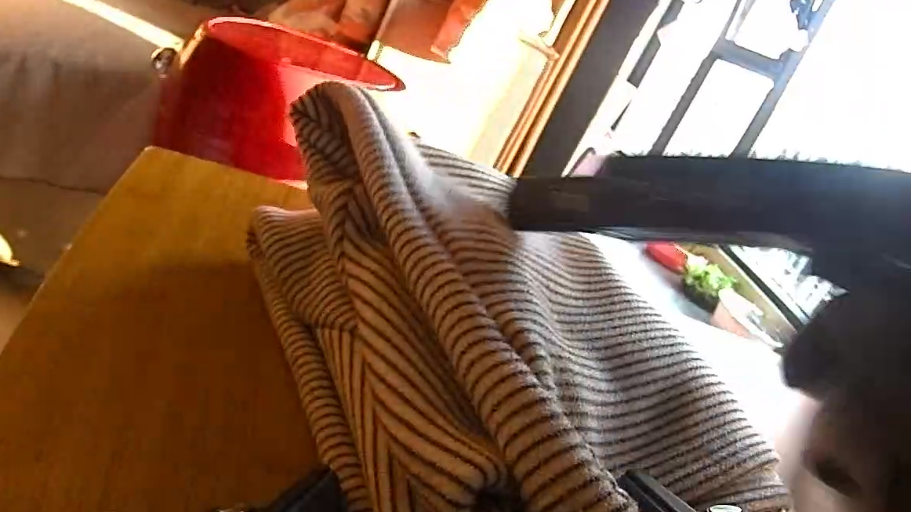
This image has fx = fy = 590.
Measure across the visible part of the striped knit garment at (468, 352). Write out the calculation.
Physical size ≈ 11.4 cm
Endpoints: (304, 406), (638, 297)
Apparent size = sqrt((638 - 304)^2 + (406 - 297)^2) = 351 px
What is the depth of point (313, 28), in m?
0.721
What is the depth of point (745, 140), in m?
2.689
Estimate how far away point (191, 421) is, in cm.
16.1
